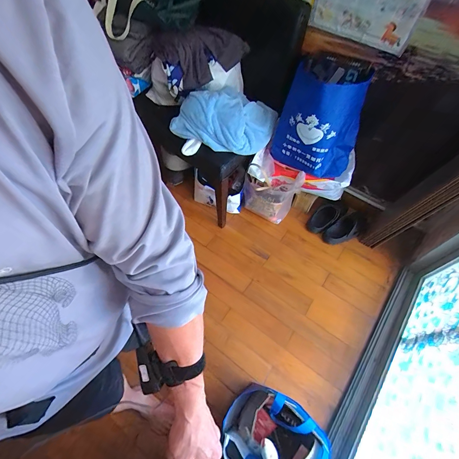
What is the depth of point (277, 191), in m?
1.310
